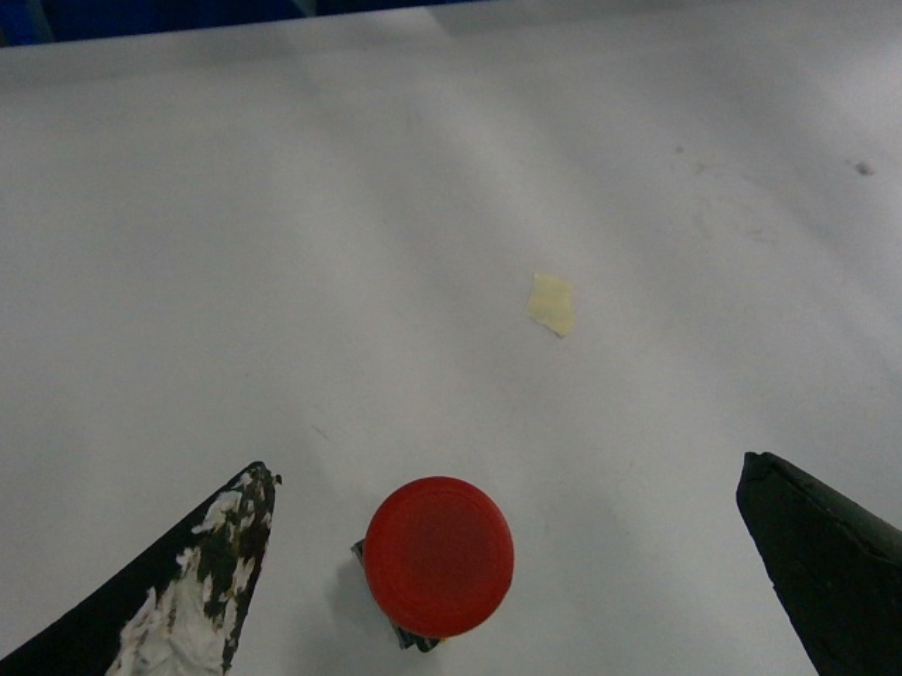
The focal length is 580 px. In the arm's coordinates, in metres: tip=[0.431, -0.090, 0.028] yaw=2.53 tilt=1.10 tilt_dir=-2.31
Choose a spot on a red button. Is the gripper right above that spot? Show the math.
Red button: pixel (440, 545)
Spot straight below the gripper: (458, 543)
Gap right in the image ≈ -0.004 m
Gap up in the image ≈ -0.001 m
Image right, in the arm's axes = (cos(yaw), sin(yaw)) = (cos(2.53), sin(2.53)) = (-0.819, 0.574)
Image up, in the arm's axes = (-sin(yaw), cos(yaw)) = (-0.574, -0.819)
Move = gap right · image right + gap up · image up = -0.004 · (-0.819, 0.574) + (-0.001) · (-0.574, -0.819) = (0.004, -0.001) m
New position = tip + move = (0.431, -0.090) + (0.004, -0.001) = (0.435, -0.091) m
Distance to move = √(0.004² + (-0.001)²) = 0.004 m
Lined up (within 0.02 m)? 0.004 < 0.02, so yes
